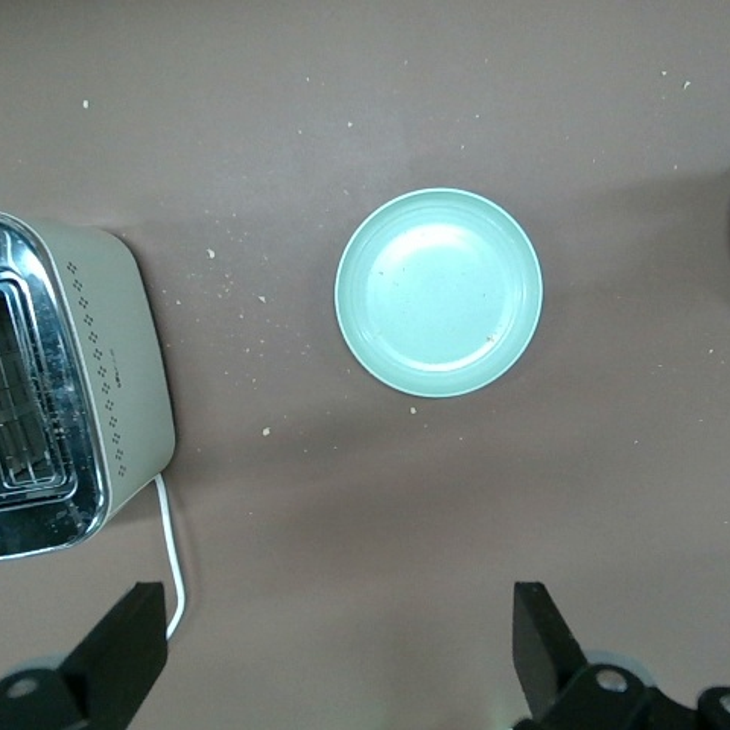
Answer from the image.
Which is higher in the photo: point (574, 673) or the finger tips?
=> the finger tips
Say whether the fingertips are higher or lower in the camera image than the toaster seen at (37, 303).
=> lower
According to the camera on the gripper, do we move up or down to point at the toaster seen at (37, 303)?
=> up
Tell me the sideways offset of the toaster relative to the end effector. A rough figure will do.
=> left 23 centimeters
